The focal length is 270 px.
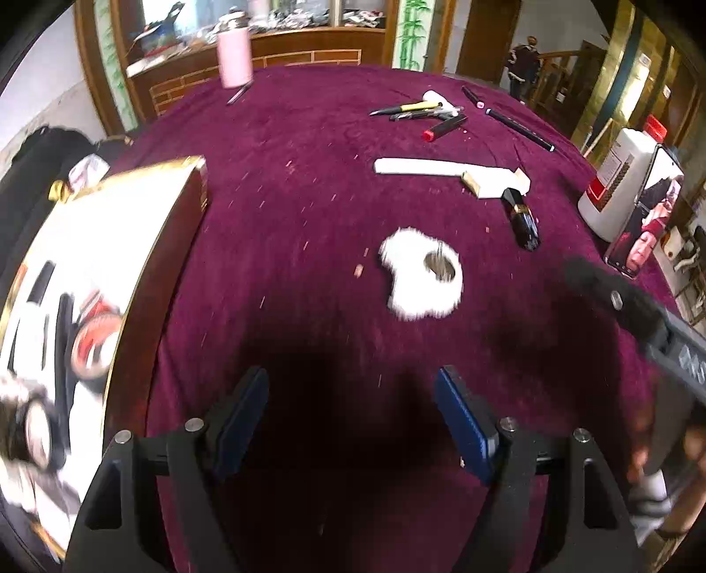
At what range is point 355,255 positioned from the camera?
0.189m

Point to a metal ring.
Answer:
(441,266)

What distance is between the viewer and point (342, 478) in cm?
11.8

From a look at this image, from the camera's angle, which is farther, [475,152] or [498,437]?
[475,152]

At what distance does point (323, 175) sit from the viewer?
0.772 feet

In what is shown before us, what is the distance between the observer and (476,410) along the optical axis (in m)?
0.078

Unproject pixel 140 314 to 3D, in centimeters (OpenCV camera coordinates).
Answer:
(-11.9, 1.1, 11.8)

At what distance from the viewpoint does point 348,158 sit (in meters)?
0.254

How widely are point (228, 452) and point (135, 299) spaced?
10.4 cm

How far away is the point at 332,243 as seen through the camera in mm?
193

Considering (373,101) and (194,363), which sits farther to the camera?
(373,101)

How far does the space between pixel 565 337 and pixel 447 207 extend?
152 mm

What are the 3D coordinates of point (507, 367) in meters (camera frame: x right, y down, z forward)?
(0.102, 0.047, 0.152)

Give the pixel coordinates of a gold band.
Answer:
[520, 209]

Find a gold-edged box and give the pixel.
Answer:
[106, 282]

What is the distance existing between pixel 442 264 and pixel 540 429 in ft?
0.424

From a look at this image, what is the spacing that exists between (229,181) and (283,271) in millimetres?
128

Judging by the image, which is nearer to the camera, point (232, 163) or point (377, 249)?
point (377, 249)

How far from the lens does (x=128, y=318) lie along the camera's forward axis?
106 mm

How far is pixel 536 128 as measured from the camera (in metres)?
0.393
